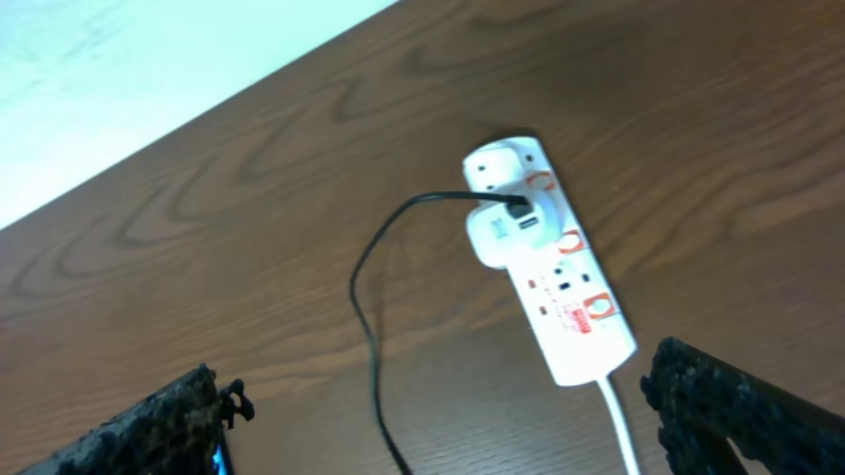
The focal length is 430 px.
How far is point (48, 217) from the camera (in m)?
0.593
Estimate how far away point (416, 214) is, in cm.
41.8
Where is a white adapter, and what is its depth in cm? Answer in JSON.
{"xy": [530, 242], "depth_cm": 32.4}
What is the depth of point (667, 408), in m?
0.088
